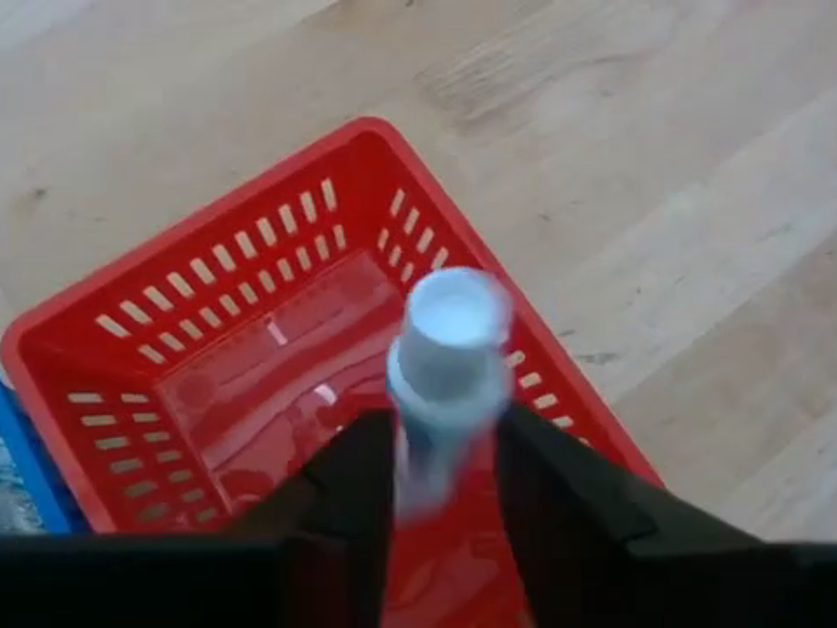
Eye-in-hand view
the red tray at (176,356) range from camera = 0.18m
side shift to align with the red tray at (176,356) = left by 0.08m
